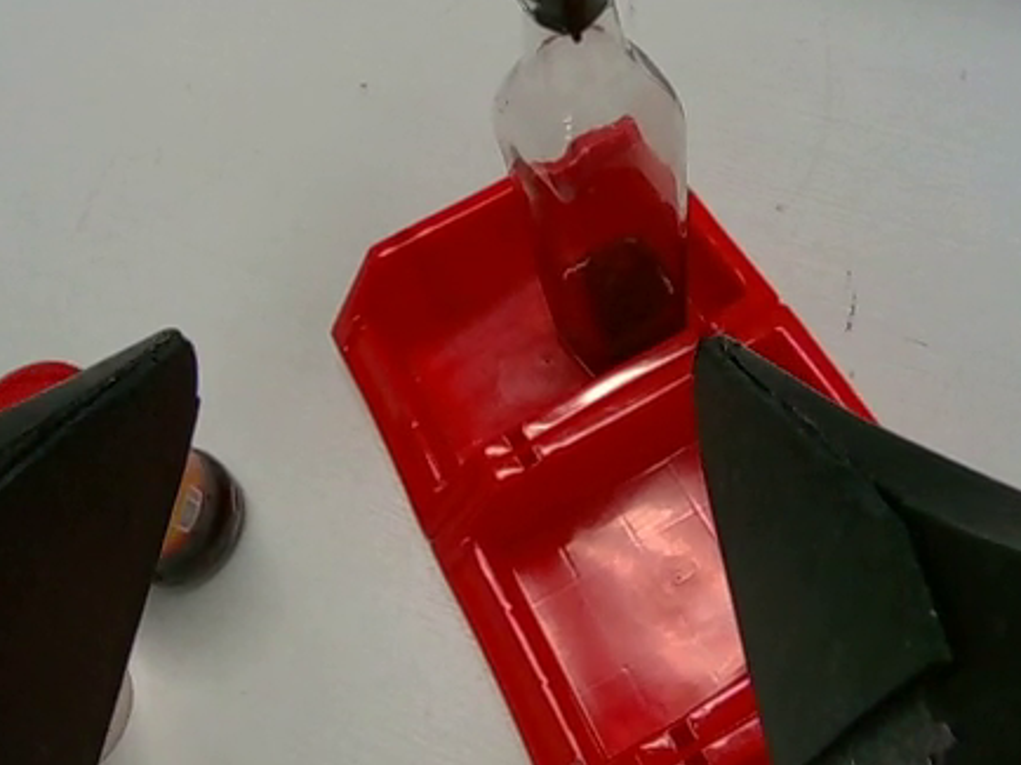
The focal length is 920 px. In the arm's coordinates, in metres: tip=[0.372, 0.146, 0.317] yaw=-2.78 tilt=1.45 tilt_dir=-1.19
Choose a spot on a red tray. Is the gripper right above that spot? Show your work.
Red tray: pixel (554, 479)
Where the gripper would land: (603, 652)
Offset right in the picture ≈ -0.012 m
Offset up in the picture ≈ 0.060 m
Picture right, in the arm's axes = (cos(yaw), sin(yaw)) = (cos(-2.78), sin(-2.78)) = (-0.935, -0.354)
Picture up, in the arm's axes = (-sin(yaw), cos(yaw)) = (0.354, -0.935)
Move = offset right · picture right + offset up · picture up = -0.012 · (-0.935, -0.354) + 0.060 · (0.354, -0.935) = (0.032, -0.052) m
New position = tip + move = (0.372, 0.146) + (0.032, -0.052) = (0.404, 0.094) m
Length of the move = √(0.032² + (-0.052)²) = 0.061 m
Lined up (within 0.02 m)? 0.061 ≥ 0.02, so no
